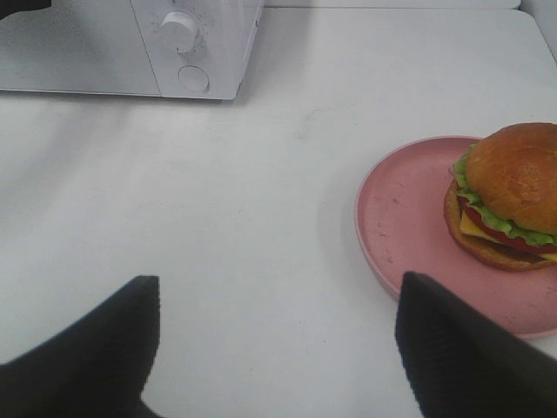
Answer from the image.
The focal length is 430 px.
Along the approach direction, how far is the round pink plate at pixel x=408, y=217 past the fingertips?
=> 276 mm
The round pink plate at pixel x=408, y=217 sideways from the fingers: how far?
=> right by 130 mm
